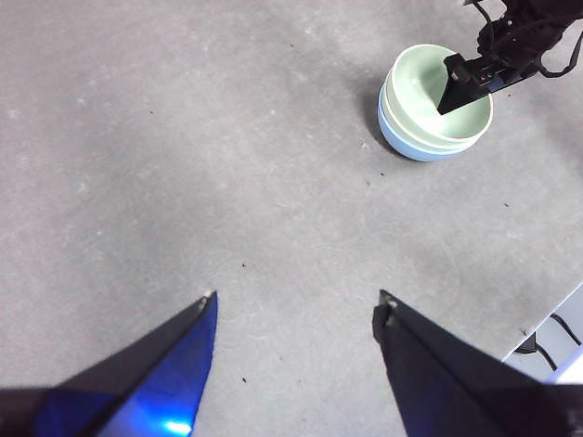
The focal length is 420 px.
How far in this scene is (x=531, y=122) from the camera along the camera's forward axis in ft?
1.98

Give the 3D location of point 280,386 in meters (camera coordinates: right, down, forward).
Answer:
(-0.011, 0.172, 0.433)

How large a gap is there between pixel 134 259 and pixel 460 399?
0.45 metres

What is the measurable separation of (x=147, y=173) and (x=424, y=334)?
1.554ft

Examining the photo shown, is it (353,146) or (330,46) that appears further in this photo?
(330,46)

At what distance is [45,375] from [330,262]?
31.5 cm

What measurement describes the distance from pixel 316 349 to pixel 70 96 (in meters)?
0.44

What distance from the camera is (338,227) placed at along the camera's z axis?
0.51 m

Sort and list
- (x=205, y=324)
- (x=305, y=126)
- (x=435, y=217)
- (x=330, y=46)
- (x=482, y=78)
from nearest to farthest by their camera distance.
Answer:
(x=205, y=324) < (x=482, y=78) < (x=435, y=217) < (x=305, y=126) < (x=330, y=46)

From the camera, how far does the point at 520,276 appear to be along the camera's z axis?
0.51 m

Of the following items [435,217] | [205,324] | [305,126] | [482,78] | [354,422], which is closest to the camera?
[205,324]

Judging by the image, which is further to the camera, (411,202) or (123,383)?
(411,202)

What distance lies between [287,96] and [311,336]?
326mm

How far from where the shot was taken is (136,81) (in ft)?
1.88

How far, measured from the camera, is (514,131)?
59.4 cm

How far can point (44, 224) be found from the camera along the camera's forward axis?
1.580ft

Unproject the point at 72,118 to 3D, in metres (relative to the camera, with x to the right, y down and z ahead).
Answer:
(-0.276, -0.127, 0.541)

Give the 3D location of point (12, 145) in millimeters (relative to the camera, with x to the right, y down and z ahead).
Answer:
(-338, -89, 518)

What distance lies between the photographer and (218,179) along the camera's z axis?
0.52 m

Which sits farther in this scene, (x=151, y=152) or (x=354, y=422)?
(x=151, y=152)

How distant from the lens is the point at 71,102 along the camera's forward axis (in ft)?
1.80

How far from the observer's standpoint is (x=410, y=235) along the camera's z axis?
516 millimetres

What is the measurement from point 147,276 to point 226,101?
255 mm
